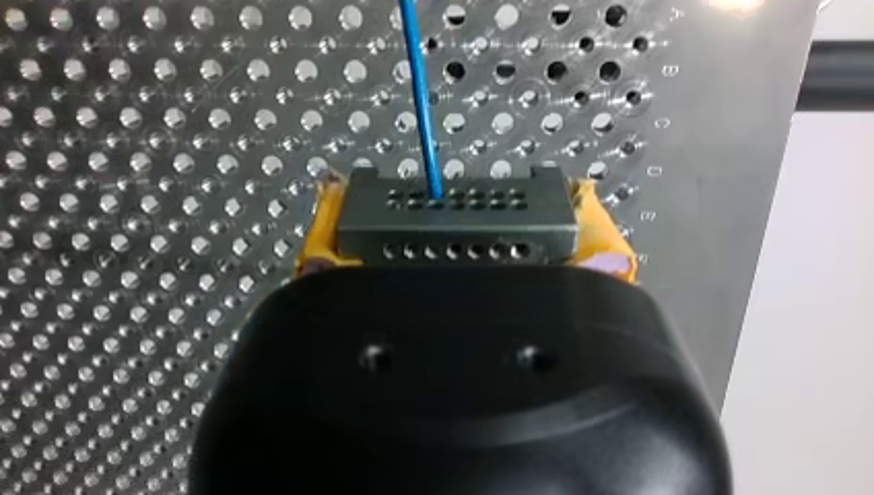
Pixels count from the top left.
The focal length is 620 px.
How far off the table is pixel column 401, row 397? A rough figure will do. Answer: ~202 mm
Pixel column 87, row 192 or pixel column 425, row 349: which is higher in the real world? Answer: pixel column 425, row 349
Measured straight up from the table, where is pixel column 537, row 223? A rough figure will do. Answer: ~150 mm
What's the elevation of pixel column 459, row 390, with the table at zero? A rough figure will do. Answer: ~201 mm
